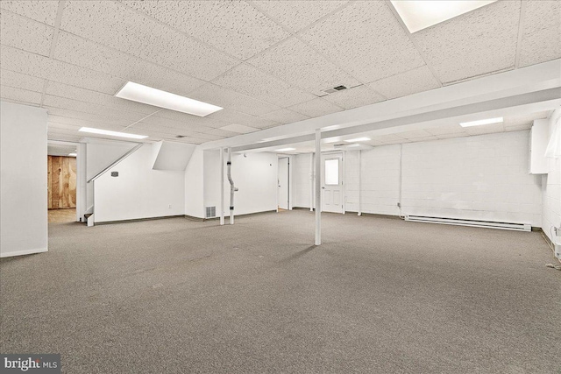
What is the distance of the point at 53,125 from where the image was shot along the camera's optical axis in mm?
5195

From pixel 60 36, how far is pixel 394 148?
27.1 ft

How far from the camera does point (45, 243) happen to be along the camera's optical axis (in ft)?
13.5

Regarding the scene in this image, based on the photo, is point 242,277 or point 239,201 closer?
point 242,277

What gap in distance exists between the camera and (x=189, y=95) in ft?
11.1

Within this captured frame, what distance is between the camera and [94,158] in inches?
285

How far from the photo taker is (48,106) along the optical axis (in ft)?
12.8

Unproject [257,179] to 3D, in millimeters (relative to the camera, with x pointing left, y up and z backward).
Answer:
(858, 259, -9156)

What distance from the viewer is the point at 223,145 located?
22.4ft

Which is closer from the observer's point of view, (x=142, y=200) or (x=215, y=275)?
(x=215, y=275)

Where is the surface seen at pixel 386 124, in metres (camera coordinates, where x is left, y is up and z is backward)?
(-1.82, 1.07, -4.27)

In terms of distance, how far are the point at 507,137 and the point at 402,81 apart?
5.26 metres

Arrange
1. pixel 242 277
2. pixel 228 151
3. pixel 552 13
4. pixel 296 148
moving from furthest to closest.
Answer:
1. pixel 296 148
2. pixel 228 151
3. pixel 242 277
4. pixel 552 13

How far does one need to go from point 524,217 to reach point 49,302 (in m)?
8.90

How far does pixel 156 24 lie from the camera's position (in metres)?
1.90

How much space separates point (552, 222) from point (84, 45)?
23.8ft

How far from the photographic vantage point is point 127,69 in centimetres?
263

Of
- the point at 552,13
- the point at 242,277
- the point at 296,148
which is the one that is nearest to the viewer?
the point at 552,13

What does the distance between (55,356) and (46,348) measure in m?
0.15

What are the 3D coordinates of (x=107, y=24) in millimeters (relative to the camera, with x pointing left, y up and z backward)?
(1323, 1239, -1894)

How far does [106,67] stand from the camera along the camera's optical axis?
2.57 m

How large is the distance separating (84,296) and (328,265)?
9.29ft

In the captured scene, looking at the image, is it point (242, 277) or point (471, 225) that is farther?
point (471, 225)
